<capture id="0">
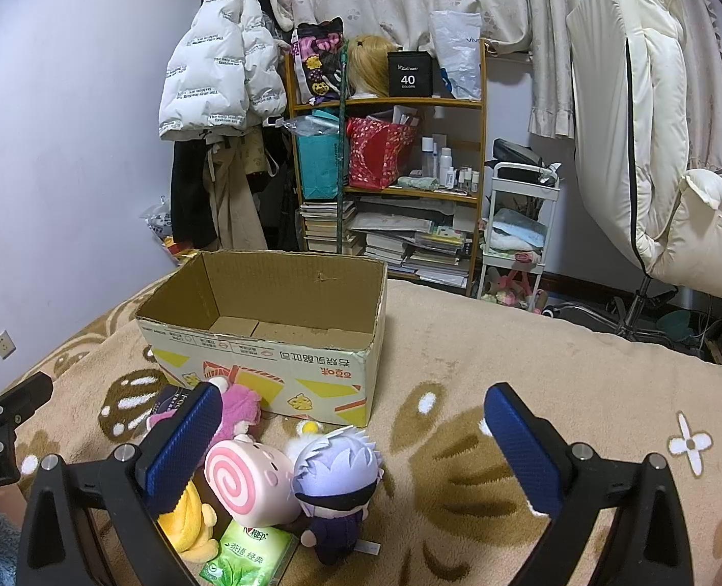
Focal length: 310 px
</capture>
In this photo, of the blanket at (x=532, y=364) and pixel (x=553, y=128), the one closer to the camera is the blanket at (x=532, y=364).
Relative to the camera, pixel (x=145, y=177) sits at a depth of 103.9 cm.
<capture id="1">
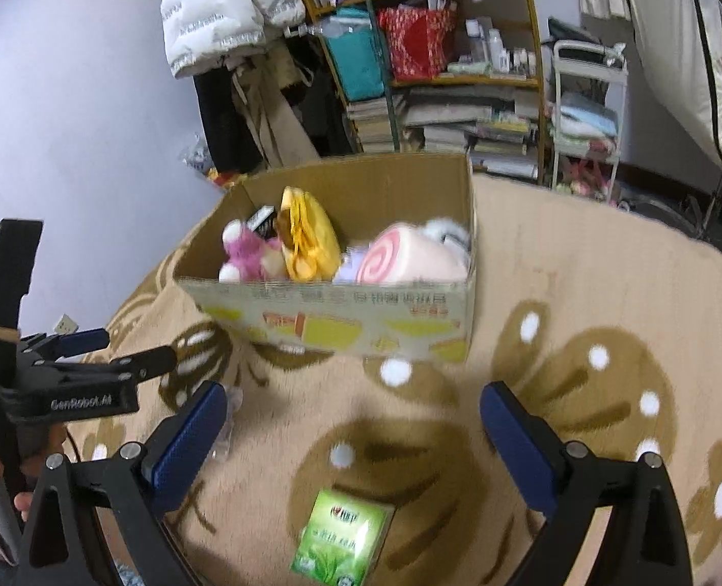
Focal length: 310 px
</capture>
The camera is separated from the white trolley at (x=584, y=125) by 56.9 cm.
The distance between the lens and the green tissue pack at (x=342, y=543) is 16.3 cm.
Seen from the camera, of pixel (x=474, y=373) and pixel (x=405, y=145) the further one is pixel (x=405, y=145).
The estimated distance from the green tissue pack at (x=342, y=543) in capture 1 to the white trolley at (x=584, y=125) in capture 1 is 93.2 cm.
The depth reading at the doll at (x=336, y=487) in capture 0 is 17.7 cm.
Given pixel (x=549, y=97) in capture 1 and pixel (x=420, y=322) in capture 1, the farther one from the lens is pixel (x=549, y=97) in capture 1.
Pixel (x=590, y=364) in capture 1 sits 20.8 cm from the camera.
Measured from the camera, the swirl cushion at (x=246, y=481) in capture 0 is 18.8 cm away.
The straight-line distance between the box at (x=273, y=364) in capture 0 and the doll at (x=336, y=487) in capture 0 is 11.8 cm.
